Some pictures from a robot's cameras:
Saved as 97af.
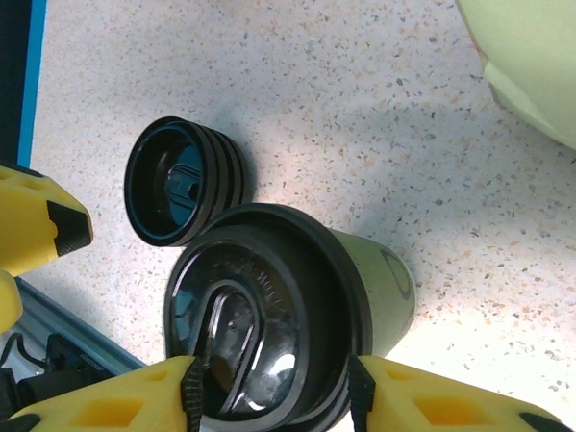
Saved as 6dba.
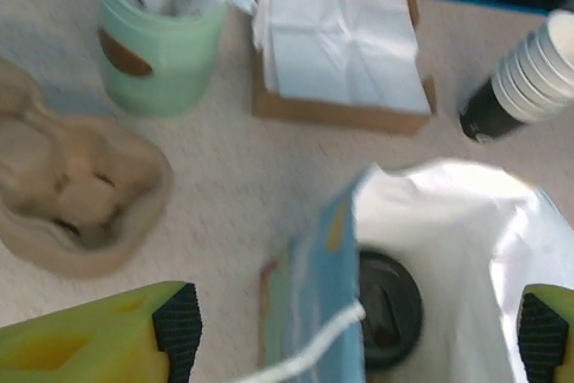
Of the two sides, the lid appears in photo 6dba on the right.
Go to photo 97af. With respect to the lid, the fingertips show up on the right side of the frame.
